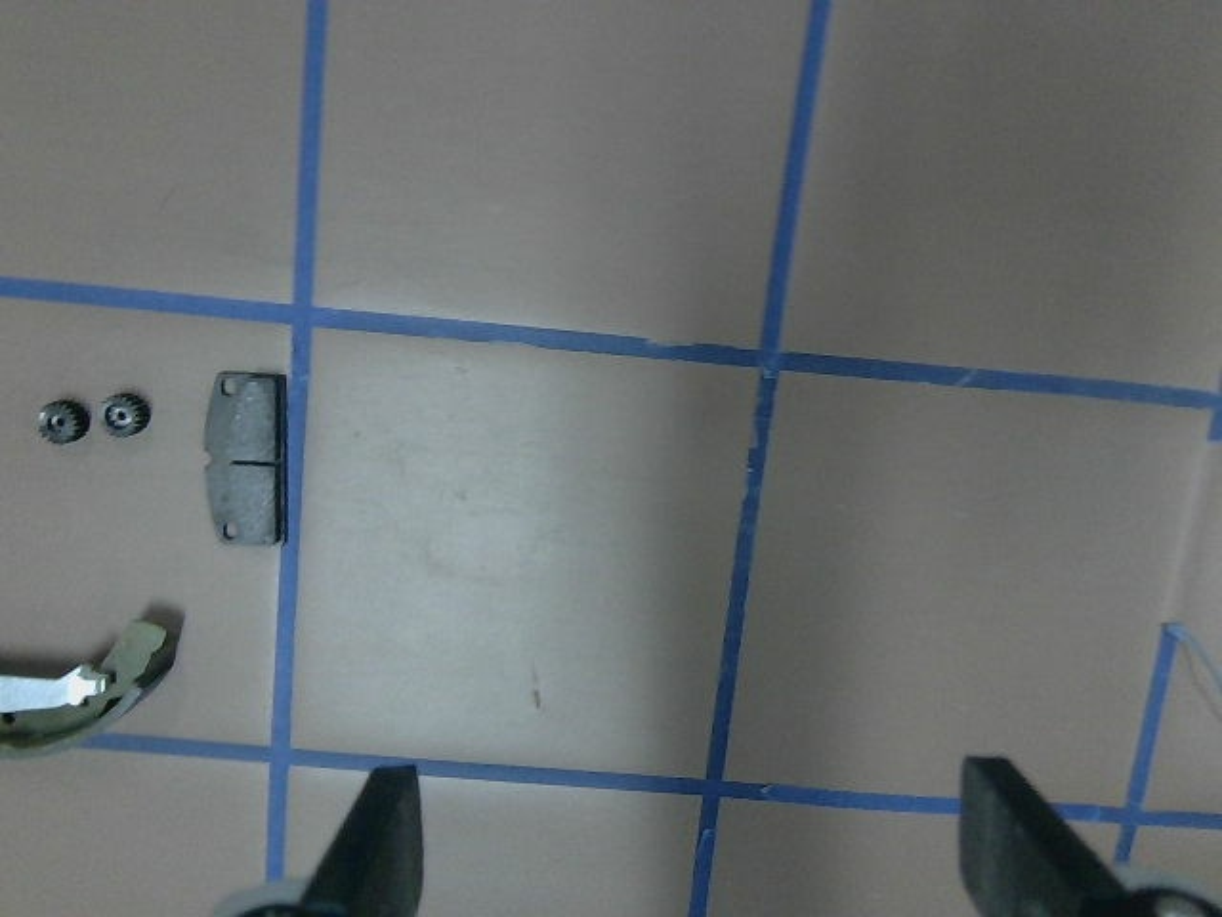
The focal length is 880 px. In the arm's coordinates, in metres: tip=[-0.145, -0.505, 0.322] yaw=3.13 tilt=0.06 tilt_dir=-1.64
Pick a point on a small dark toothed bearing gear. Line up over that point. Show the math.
Small dark toothed bearing gear: at (125, 411)
Where the gripper would land: (637, 537)
Error right in the picture ≈ -0.273 m
Error up in the picture ≈ 0.072 m
Picture right, in the arm's axes = (cos(yaw), sin(yaw)) = (cos(3.13), sin(3.13)) = (-1.000, 0.012)
Picture up, in the arm's axes = (-sin(yaw), cos(yaw)) = (-0.012, -1.000)
Move = error right × picture right + error up × picture up = -0.273 × (-1.000, 0.012) + 0.072 × (-0.012, -1.000) = (0.272, -0.075) m
Target = tip + move = (-0.145, -0.505) + (0.272, -0.075) = (0.127, -0.580) m
Distance to move = √(0.272² + (-0.075)²) = 0.282 m
Already lined up (within 0.02 m)? 0.282 ≥ 0.02, so no
